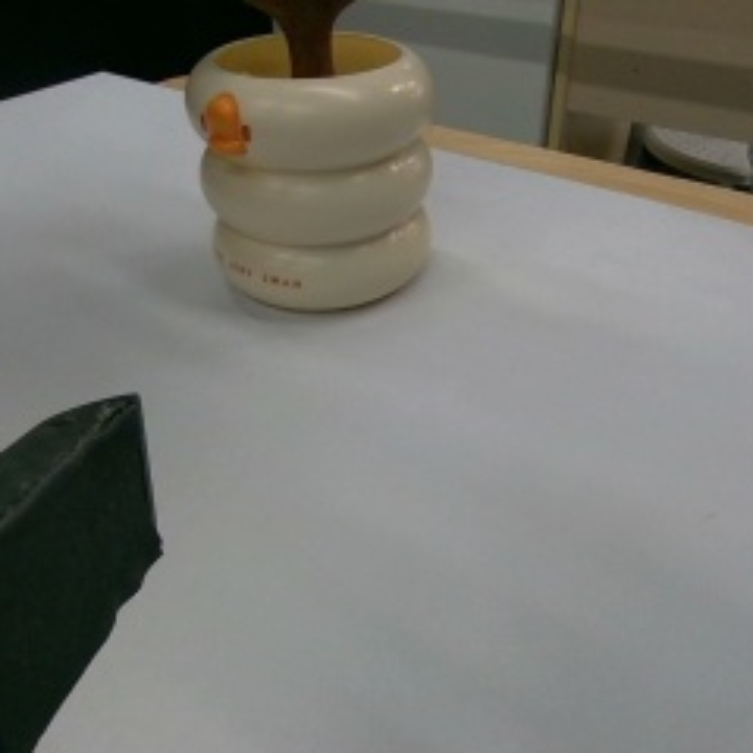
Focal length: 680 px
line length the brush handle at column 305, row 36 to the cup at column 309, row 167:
0.058 metres.
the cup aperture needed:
0.096 metres.
